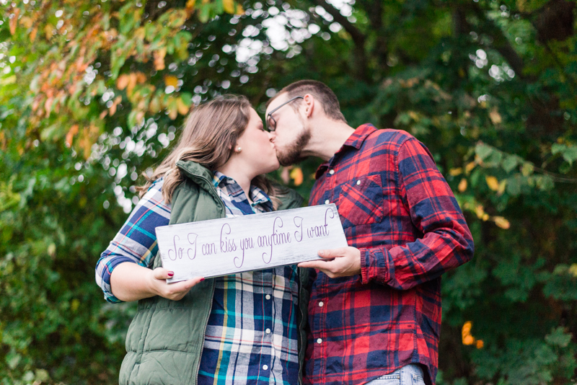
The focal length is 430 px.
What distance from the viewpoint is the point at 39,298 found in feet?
12.5

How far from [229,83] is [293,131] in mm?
1870

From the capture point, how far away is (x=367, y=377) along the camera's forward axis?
148cm

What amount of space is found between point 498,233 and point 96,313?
4.18 m

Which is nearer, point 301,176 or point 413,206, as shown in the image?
point 413,206

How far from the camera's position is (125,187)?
11.6ft

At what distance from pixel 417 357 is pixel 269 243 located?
0.63 m

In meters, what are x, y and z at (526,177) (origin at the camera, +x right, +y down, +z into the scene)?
(1.59, -0.10, 2.91)

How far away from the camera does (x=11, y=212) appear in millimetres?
3387

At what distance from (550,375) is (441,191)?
2.52m

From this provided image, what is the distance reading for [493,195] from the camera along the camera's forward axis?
3359 millimetres

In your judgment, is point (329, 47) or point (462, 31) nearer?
point (462, 31)

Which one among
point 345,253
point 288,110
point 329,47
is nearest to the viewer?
point 345,253

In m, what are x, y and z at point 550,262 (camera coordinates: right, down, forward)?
(2.42, 0.64, 4.00)

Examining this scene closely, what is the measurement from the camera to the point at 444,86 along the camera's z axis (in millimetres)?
3865

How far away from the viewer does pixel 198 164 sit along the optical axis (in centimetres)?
171

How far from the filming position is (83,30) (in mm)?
2832

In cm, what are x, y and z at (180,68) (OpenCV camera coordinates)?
(-84, -96, 338)

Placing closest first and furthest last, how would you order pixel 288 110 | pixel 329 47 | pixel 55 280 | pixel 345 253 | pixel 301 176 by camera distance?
pixel 345 253, pixel 288 110, pixel 301 176, pixel 55 280, pixel 329 47

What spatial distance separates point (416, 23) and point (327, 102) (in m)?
3.43

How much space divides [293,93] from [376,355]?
133 cm

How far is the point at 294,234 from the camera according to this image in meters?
1.46

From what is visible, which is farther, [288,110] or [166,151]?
[166,151]
